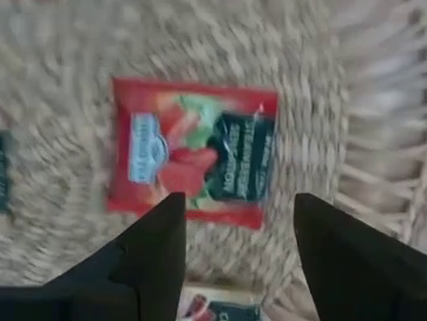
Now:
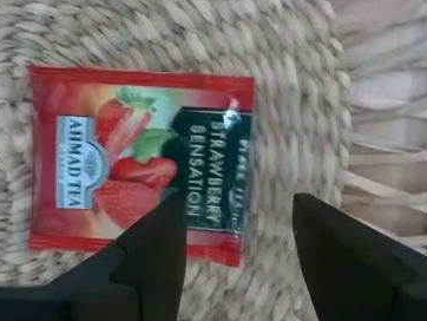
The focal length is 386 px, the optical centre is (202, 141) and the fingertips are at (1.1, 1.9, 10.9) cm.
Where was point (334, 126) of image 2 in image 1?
[335, 130]
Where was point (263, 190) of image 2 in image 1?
[280, 174]
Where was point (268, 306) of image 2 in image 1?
[280, 260]
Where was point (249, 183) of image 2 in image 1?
[271, 168]
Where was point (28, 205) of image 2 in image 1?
[106, 179]
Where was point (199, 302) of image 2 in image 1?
[229, 255]
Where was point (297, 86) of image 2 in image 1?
[309, 99]
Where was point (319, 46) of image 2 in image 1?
[327, 69]
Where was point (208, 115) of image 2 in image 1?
[242, 117]
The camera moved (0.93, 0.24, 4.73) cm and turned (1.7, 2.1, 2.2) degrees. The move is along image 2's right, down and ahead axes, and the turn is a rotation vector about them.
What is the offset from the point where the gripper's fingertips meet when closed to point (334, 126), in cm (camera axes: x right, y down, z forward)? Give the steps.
Match in image 1: (335, 130)
Lens distortion: small
Without the rotation = (335, 130) rotated by (-1.7, -2.1, -2.2) degrees = (319, 137)
Parallax in x = 319 - 334 = -15 px
Pixels from centre = 319 - 202 = 117 px
Depth = (focal length × move right - pixels from centre × move ahead) / parallax = (386 × 0.93 - 117 × 4.73) / (-15) = (358.98 - 553.41) / (-15) = -194.43 / (-15) = 13.0 cm
Right of the camera = (x - centre x) × depth / focal length = (334 - 202) × 13.0 / 386 = 4.4 cm
Down from the camera = (y - centre y) × depth / focal length = (126 - 141) × 13.0 / 386 = -0.5 cm
From the fingertips = (right, down, depth) - fingertips = (4.4, -0.5, 13.0) - (1.1, 1.9, 10.9) = (3.3, -2.4, 2.1) cm
Between the fingers? no
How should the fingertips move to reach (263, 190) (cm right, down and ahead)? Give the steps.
Match in image 1: (280, 174)
Lens distortion: small
Without the rotation = (280, 174) rotated by (-1.7, -2.1, -2.2) degrees = (267, 183)
Parallax in y = 183 - 190 = -7 px, too small to triangulate
Estimated depth ≈ 13.2 cm
Right of the camera = (x - centre x) × depth / focal length = (263 - 202) × 13.2 / 386 = 2.1 cm
Down from the camera = (y - centre y) × depth / focal length = (190 - 141) × 13.2 / 386 = 1.7 cm
From the fingertips = (right, down, depth) - fingertips = (2.1, 1.7, 13.2) - (1.1, 1.9, 10.9) = (1.0, -0.2, 2.3) cm
Between the fingers? no
